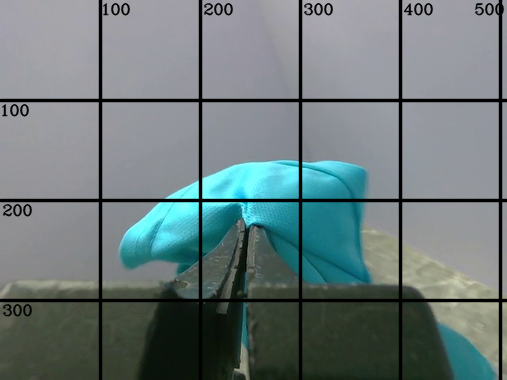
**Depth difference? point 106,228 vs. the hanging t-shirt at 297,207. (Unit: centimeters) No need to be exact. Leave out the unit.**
58

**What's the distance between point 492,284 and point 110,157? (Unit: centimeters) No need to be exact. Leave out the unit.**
86

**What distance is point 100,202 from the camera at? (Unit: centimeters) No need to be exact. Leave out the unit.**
69

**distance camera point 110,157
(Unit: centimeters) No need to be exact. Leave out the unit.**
68

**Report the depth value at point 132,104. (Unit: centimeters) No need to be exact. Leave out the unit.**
66

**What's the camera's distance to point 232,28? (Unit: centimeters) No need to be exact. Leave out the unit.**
72

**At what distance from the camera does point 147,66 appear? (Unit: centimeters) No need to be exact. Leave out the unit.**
65

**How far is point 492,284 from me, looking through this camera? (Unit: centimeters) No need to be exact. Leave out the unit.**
65

